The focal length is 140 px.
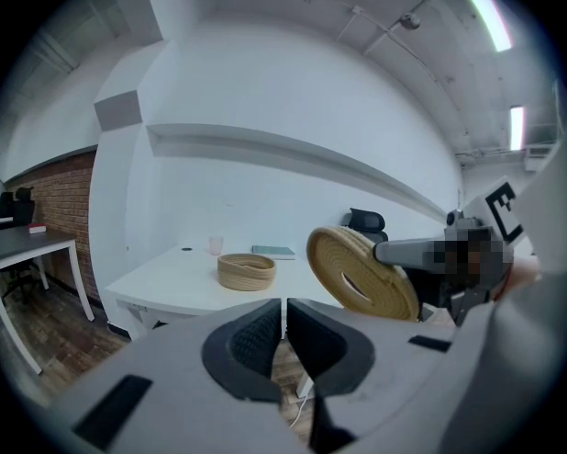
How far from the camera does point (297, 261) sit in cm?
79.7

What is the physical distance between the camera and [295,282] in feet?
1.735

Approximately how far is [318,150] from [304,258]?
770mm

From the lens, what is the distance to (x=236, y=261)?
1.641ft

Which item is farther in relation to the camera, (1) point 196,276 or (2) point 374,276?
(1) point 196,276

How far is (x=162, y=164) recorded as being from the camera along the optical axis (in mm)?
685

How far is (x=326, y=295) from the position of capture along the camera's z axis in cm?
44.5

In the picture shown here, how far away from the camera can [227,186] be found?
2.686 ft

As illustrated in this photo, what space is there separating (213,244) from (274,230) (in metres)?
0.404

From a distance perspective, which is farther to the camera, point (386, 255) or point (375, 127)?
point (375, 127)

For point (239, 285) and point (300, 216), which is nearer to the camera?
point (239, 285)

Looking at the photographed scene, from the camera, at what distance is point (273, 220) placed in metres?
0.922

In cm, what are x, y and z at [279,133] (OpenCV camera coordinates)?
(-2.2, -53.6, 70.7)

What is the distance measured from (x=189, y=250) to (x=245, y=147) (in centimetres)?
72.9

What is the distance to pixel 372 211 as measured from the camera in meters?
1.145

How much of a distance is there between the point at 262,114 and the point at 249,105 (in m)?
0.103

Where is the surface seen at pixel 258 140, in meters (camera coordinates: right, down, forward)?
(-0.159, -0.552, 0.787)

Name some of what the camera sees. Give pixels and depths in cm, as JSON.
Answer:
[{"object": "lid", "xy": [358, 273], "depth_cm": 18.8}, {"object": "box", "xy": [245, 271], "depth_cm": 41.3}]
